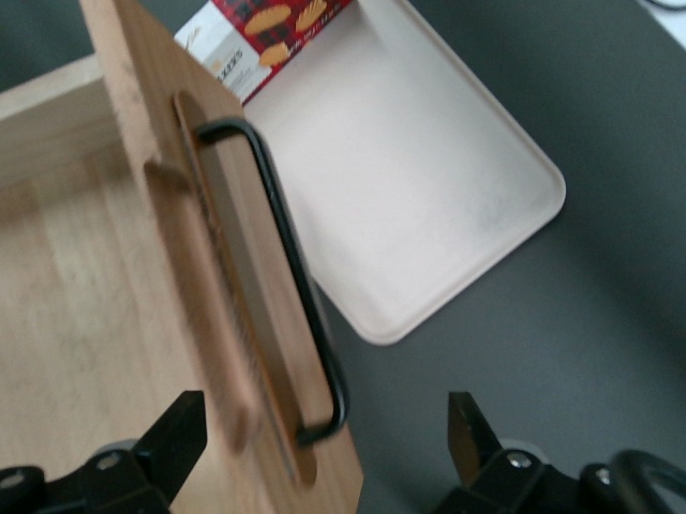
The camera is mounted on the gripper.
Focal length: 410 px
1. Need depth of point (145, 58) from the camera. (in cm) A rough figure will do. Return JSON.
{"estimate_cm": 19}
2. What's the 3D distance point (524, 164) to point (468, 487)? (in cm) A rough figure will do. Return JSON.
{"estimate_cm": 40}
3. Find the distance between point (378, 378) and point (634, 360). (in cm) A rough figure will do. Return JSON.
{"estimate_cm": 26}
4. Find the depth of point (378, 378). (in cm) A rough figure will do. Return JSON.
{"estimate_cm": 46}
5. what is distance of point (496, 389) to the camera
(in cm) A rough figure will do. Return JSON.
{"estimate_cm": 44}
